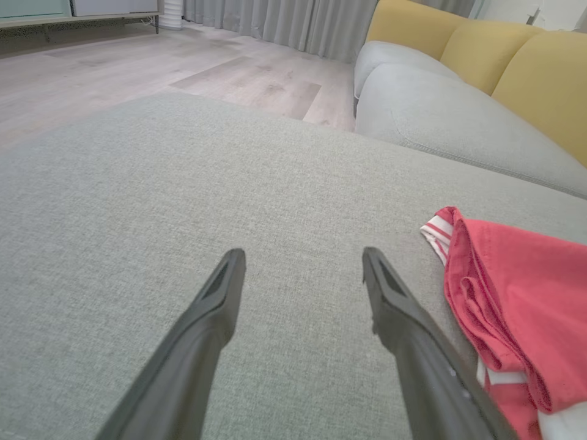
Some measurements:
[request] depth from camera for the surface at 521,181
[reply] Around 42.7 cm
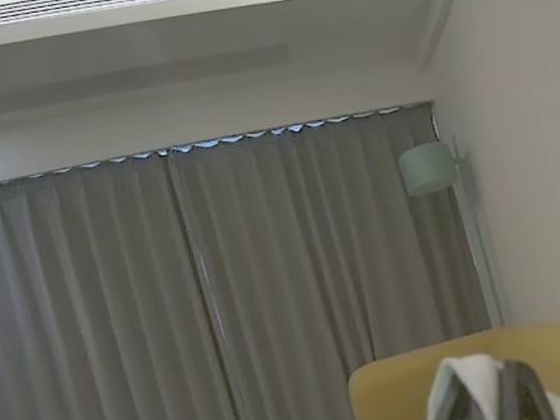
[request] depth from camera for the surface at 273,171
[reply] Around 386.7 cm
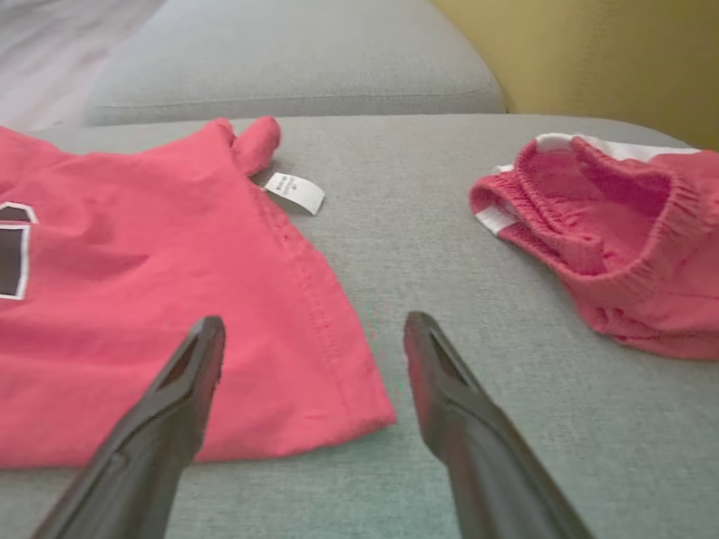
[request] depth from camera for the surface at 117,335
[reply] Around 18.2 cm
